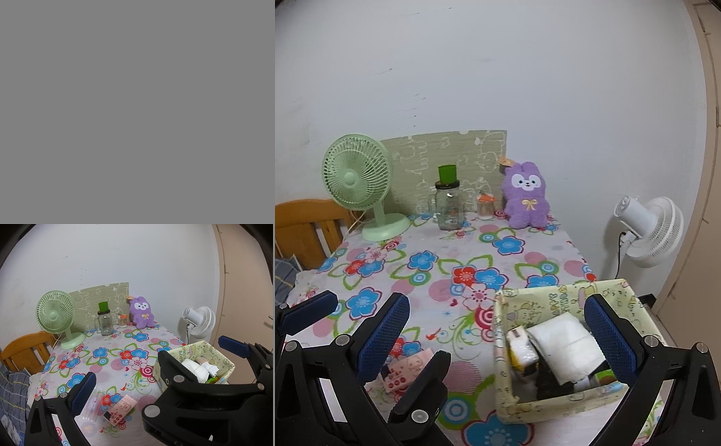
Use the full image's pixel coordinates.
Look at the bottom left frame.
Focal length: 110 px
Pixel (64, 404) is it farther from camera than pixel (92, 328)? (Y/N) N.
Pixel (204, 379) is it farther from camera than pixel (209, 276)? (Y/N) N.
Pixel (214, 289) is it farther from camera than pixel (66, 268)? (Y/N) Y.
